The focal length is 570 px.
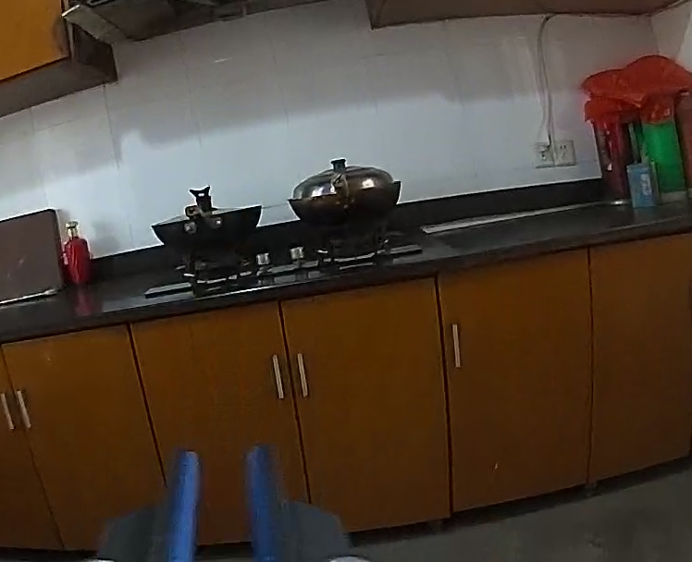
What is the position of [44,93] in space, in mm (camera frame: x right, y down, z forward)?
(-1005, -673, 1703)

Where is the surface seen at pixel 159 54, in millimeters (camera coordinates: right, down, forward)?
(-615, -806, 1810)

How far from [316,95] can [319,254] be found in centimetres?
63.6

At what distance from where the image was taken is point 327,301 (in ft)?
4.50

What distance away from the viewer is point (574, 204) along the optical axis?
1.93 metres

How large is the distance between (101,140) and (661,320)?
188.4cm

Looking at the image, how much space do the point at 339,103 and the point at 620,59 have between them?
1.11 meters

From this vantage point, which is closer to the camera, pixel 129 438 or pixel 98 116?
pixel 129 438

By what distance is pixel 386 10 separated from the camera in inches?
65.61

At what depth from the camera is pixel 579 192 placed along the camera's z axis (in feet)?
6.34

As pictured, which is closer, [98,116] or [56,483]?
[56,483]

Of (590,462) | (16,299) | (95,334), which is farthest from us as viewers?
(16,299)

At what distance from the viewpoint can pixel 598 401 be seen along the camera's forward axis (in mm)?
1457

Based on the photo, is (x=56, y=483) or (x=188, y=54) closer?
(x=56, y=483)

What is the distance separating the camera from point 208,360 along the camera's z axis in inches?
54.12

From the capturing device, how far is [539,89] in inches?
74.66

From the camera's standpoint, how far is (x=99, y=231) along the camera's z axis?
6.175ft

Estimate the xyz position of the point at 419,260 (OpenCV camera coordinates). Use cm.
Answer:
(17.8, -5.1, 137.3)

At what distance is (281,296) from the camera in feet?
4.47

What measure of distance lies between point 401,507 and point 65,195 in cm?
153.9

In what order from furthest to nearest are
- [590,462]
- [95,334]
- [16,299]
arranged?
[16,299]
[590,462]
[95,334]

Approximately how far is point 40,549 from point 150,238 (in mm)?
1138

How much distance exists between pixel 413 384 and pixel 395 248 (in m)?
0.38
